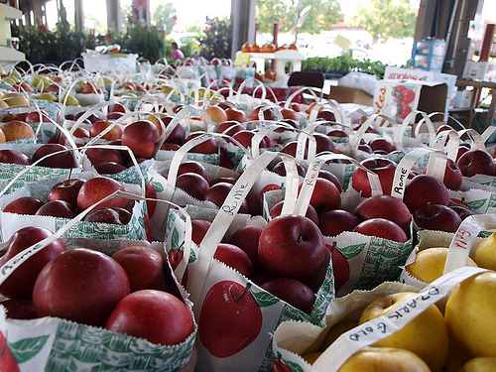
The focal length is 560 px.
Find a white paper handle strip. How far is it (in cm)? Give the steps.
Location: (226, 221)
Edges: (192, 301), (266, 152)
Span in the image = √((266 - 192)² + (301 - 152)²) = 166 px
Real span ≈ 16.8 cm
Depth = focal length · real span / span in the image = 560 · 16.8 / 166 = 56.7 cm
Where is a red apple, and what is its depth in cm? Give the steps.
Location: (80, 287)
Edges: (33, 295), (128, 280)
Span in the image = √((128 - 33)² + (295 - 280)²) = 96 px
Real span ≈ 8.9 cm
Depth = focal length · real span / span in the image = 560 · 8.9 / 96 = 51.9 cm
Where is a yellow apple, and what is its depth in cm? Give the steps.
Location: (431, 264)
Edges: (405, 269), (470, 258)
Span in the image = √((470 - 405)² + (269 - 258)²) = 66 px
Real span ≈ 7.0 cm
Depth = focal length · real span / span in the image = 560 · 7.0 / 66 = 59.4 cm
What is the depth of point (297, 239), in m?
0.590
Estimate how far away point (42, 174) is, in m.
0.730
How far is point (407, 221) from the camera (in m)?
0.670
